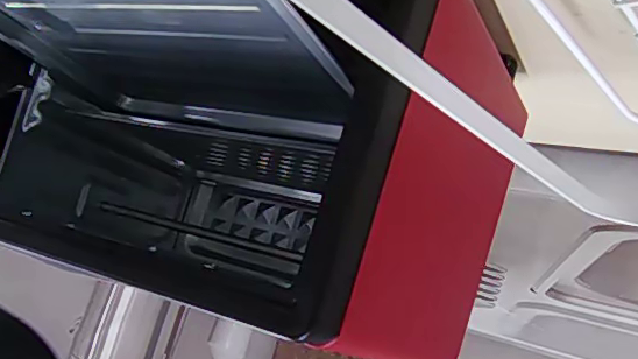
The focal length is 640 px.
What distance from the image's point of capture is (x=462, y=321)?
35.4 centimetres

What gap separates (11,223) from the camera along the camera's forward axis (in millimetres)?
348

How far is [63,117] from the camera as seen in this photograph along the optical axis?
16.65 inches

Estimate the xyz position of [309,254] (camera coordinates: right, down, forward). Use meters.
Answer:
(-0.004, 0.030, 0.247)

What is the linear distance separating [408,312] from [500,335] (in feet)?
0.75

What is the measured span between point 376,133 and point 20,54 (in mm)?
249

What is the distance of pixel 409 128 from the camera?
26.4 centimetres

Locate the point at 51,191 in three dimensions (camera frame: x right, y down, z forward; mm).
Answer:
(-169, 10, 420)

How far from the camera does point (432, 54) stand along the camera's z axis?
274 mm

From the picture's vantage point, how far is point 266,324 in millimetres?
242

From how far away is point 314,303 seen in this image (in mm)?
238

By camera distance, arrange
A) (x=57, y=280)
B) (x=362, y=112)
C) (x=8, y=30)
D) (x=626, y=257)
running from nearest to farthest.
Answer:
(x=362, y=112) → (x=8, y=30) → (x=626, y=257) → (x=57, y=280)

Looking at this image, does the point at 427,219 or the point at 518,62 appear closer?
the point at 427,219

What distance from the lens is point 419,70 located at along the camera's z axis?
0.696 ft

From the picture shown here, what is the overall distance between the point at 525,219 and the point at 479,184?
7.57 inches

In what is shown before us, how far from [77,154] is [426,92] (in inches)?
11.38

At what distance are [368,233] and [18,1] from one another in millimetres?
208

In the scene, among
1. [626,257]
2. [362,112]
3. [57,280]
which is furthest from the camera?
[57,280]

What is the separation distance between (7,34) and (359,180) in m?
0.24

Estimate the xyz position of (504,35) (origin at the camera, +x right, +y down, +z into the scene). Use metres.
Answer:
(0.102, -0.077, 0.357)

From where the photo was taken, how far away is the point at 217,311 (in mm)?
255

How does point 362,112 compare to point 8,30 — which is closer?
point 362,112
